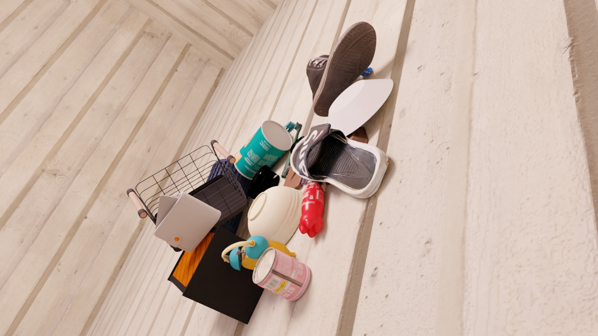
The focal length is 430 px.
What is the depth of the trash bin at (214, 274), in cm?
89.0
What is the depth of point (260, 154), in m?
1.12
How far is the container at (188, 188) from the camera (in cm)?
101.8
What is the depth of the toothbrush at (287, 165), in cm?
111.6
